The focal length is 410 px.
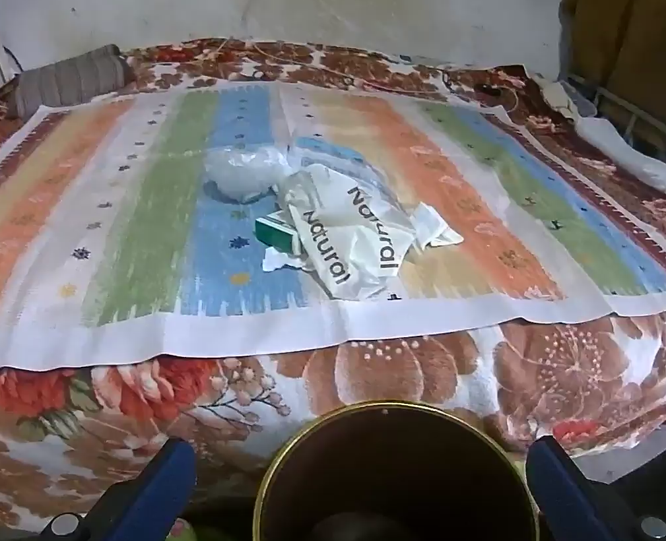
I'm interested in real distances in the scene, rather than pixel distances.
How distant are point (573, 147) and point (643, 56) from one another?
1.466 ft

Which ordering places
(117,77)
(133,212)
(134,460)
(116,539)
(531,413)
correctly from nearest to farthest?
(116,539) → (134,460) → (531,413) → (133,212) → (117,77)

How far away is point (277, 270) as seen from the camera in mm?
408

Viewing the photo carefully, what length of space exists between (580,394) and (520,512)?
0.616 ft

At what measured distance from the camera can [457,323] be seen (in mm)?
377

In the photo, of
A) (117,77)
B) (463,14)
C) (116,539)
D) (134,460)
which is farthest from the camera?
(463,14)

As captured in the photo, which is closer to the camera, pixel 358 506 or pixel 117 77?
pixel 358 506

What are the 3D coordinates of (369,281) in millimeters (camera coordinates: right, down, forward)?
(34, 10, 377)

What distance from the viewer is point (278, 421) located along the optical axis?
337 mm

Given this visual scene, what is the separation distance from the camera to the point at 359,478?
0.432 meters

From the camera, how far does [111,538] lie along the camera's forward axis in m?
0.059

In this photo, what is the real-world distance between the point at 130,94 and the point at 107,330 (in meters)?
0.899

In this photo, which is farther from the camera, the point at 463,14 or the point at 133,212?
the point at 463,14

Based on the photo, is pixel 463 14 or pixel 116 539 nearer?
pixel 116 539

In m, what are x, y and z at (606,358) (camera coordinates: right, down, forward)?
(0.332, 0.097, 0.403)

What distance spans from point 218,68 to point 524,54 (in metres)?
1.101

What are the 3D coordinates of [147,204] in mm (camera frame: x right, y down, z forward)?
(-246, -94, 497)

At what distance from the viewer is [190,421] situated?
0.323m

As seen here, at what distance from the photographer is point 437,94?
44.83 inches

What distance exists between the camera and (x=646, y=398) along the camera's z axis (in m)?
0.443

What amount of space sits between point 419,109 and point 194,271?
833 millimetres

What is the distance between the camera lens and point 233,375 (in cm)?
32.3

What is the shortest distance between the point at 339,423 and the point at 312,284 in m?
0.135
